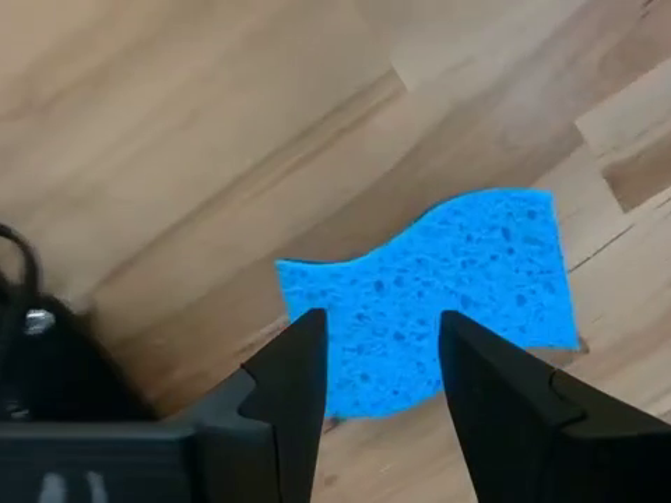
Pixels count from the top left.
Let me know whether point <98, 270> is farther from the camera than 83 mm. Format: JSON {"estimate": true}
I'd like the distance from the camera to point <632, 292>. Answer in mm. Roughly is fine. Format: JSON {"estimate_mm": 191}
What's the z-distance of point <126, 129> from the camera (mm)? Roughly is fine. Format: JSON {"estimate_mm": 173}
